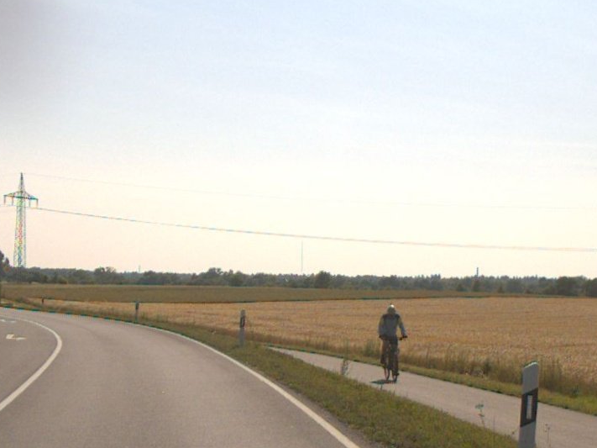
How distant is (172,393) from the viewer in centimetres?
2019

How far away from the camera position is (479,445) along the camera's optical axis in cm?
1376

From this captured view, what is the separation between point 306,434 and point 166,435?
1532 mm

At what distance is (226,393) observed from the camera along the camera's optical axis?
2023 cm

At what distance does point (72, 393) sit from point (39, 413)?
300 centimetres

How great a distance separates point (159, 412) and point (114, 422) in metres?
1.46

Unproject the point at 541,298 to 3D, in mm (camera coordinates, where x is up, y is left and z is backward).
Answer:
(-571, -1935, -10928)

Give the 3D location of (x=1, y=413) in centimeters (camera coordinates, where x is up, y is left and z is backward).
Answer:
(-228, 375, -1689)

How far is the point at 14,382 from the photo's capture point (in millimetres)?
22550

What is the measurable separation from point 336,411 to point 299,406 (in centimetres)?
98

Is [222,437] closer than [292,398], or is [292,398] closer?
[222,437]

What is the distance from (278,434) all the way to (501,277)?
447 cm

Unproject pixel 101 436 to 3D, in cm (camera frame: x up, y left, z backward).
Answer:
(-218, 212, -1445)

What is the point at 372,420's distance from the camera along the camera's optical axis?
631 inches

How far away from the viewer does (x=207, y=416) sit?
16.7 meters

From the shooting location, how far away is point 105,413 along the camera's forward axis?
17.1 m

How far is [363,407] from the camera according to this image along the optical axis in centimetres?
1796

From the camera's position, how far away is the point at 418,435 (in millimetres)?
14576

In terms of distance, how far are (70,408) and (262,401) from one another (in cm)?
281
